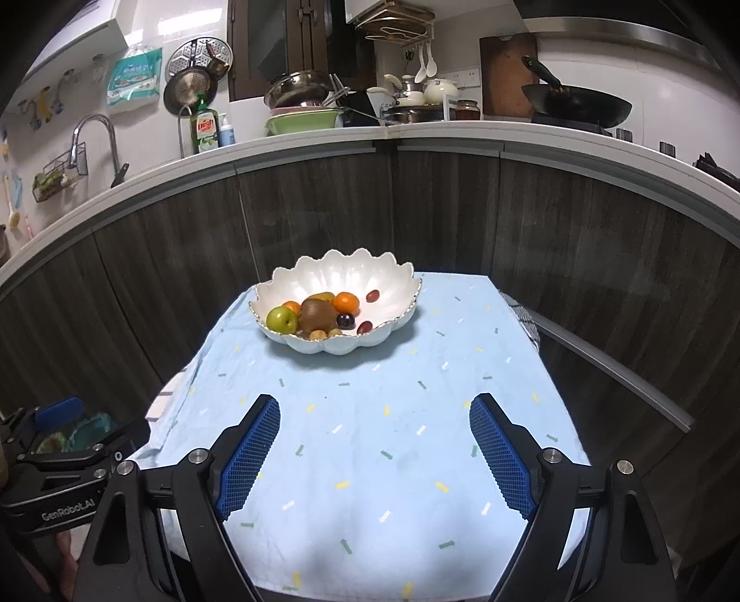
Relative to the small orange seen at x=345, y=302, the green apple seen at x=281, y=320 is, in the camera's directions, 9 centimetres to the left, 3 centimetres down and 7 centimetres back.
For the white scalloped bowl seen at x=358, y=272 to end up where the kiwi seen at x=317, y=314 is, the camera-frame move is 5 centimetres to the left, 9 centimetres down and 14 centimetres back.
